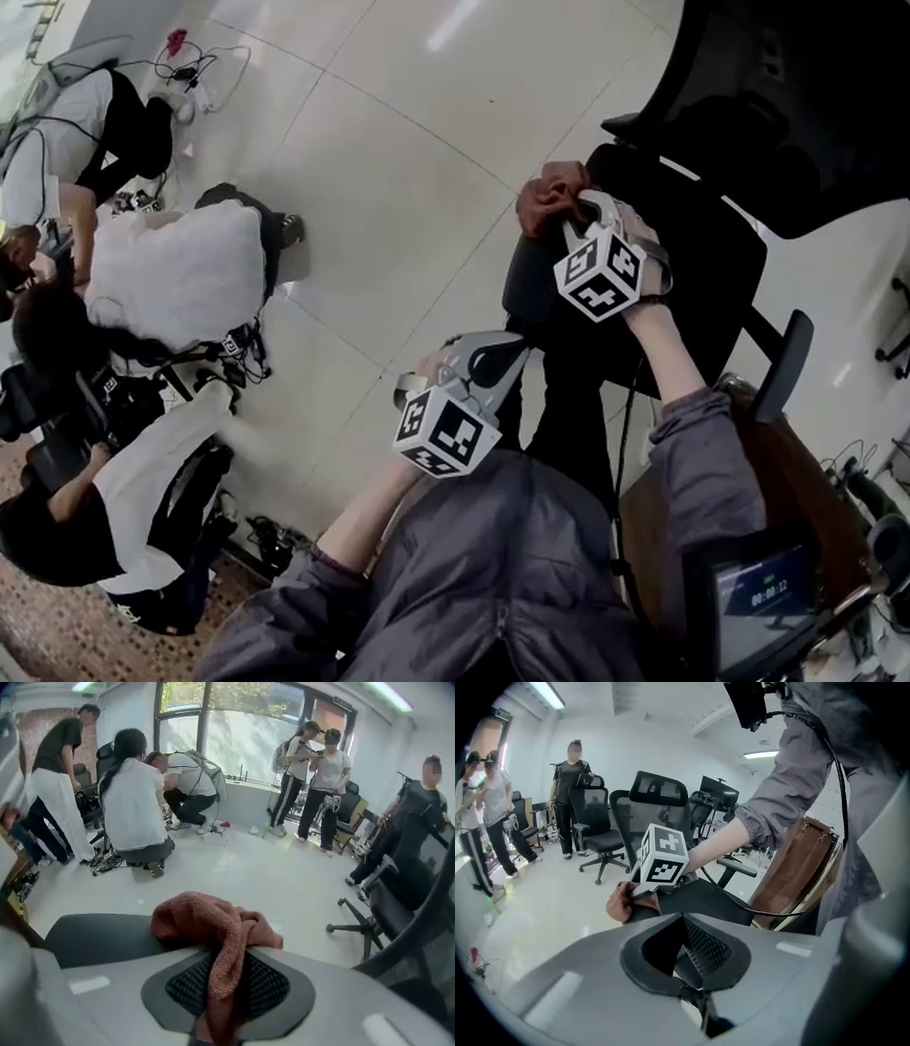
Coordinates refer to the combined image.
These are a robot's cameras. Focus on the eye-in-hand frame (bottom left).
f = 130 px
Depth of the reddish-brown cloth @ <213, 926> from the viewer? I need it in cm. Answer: 8.9 cm, roughly.
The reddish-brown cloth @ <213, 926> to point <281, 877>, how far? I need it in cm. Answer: Best guess: 120.6 cm.
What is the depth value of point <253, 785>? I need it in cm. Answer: That's 172.5 cm.
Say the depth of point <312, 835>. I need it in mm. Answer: I'd say 1971 mm.
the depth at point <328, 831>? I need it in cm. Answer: Approximately 152.7 cm.
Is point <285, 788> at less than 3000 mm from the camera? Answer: yes
